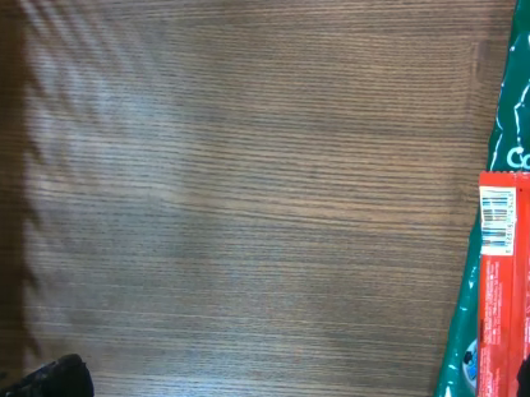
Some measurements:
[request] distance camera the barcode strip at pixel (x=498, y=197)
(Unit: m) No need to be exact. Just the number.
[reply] 0.19
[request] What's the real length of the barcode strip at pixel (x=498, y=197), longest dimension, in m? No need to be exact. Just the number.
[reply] 0.03
